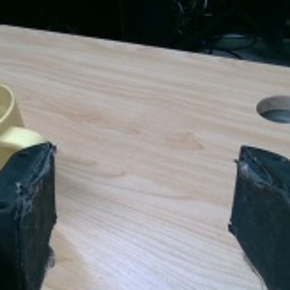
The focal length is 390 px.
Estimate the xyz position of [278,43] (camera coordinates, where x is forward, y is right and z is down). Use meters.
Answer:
(1.576, 0.522, -0.400)

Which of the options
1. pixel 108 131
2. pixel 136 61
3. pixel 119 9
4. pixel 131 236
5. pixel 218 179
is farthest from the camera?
pixel 119 9

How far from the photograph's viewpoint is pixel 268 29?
1.650 metres

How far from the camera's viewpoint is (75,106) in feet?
1.451

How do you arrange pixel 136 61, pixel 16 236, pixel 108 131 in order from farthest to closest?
pixel 136 61, pixel 108 131, pixel 16 236

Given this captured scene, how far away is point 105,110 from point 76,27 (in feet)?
4.356

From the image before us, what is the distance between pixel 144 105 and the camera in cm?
43.0

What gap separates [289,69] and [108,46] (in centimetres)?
24.9

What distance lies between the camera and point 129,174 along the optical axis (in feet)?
1.122

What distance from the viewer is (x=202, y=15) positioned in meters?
1.869

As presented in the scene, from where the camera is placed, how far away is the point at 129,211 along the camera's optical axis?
308 mm

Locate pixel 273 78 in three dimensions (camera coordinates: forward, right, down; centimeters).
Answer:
(44.6, 14.2, -7.4)

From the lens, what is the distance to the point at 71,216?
309mm

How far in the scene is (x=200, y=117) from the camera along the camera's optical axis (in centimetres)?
39.9

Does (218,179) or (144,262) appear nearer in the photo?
(144,262)

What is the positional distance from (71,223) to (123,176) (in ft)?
0.213

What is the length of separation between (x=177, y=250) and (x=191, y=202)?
4.7cm

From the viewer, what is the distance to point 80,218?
30.7cm

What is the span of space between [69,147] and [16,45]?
12.37 inches

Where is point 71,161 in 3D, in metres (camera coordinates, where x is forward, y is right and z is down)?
(0.365, -0.071, 0.016)

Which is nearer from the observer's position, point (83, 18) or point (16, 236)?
point (16, 236)

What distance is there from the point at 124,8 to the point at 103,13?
10.8cm

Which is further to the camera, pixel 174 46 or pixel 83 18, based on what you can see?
pixel 174 46
